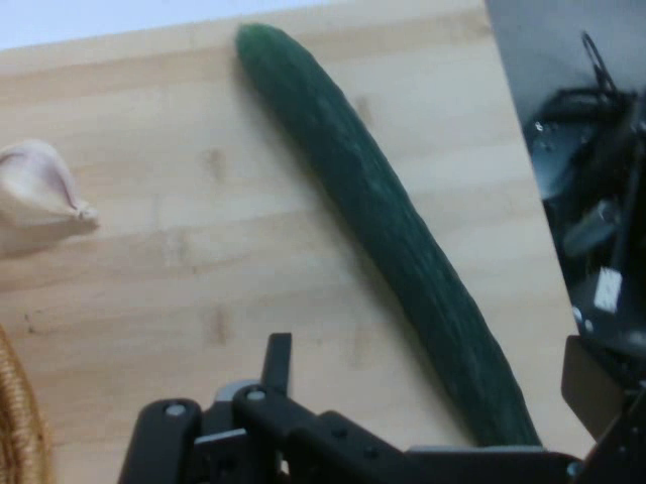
Q: Tell me the distance from the viewpoint to the cucumber at x=393, y=232. Give it in centimetres. Just the number. It may not be in the frame, in which case answer "missing".
A: 32.4
Q: How far apart, point to point, are the surface at x=420, y=230 and the surface at x=39, y=428, in centimetres? Just the number.
A: 21.8
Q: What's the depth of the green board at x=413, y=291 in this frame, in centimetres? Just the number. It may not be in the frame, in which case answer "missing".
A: missing
